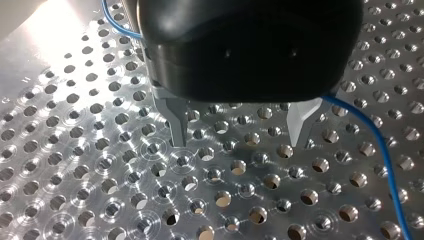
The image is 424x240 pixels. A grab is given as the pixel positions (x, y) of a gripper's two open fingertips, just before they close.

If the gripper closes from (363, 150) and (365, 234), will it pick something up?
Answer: No

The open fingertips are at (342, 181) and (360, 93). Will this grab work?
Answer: Yes

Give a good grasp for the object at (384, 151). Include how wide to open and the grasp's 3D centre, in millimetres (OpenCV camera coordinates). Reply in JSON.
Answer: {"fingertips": [[363, 170], [368, 105]], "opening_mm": 42, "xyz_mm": [81, 4, 164]}

